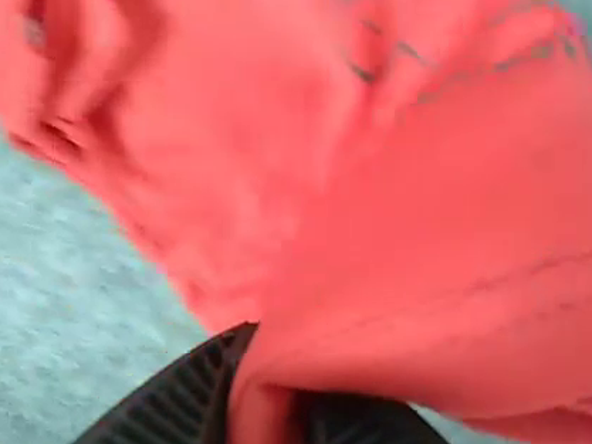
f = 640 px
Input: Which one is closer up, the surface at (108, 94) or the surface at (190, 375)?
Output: the surface at (190, 375)
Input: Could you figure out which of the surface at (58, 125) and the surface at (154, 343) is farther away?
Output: the surface at (154, 343)
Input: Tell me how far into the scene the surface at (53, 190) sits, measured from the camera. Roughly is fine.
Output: 214 mm
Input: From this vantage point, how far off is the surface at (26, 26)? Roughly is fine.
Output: 182 mm
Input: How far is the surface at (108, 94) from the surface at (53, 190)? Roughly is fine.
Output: 45 mm
